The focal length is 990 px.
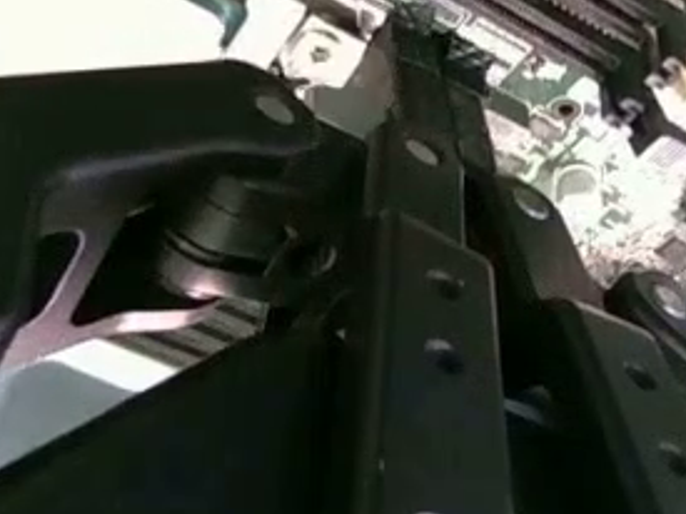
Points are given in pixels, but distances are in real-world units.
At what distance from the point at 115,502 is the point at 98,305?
3.9 centimetres

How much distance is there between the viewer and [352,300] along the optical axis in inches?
3.54

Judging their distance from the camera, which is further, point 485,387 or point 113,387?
point 113,387

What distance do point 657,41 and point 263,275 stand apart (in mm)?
79

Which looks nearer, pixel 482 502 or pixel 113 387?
pixel 482 502

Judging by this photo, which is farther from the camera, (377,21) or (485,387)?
(377,21)

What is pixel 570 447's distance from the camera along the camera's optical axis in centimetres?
8.9

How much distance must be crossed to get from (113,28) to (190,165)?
0.233 ft

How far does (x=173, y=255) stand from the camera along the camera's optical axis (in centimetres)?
10.8

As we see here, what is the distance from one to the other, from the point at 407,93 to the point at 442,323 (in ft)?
0.171

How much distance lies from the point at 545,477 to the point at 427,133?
0.049 metres

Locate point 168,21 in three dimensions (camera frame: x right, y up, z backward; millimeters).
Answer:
(-29, 39, -159)

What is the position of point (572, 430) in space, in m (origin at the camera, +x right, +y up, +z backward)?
(0.020, -0.015, -0.089)

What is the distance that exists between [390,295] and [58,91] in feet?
0.126

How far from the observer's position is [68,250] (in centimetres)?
9.7

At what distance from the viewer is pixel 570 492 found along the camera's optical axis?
0.086 meters

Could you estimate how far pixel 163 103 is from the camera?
0.336ft

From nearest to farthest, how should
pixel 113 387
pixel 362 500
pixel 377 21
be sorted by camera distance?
pixel 362 500, pixel 377 21, pixel 113 387

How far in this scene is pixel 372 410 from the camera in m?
0.074

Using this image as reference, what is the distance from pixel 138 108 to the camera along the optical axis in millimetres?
100

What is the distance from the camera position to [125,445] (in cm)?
7.1

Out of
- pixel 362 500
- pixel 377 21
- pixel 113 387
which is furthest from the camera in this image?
pixel 113 387

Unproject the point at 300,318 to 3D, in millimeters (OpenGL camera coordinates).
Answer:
(-4, -6, -98)
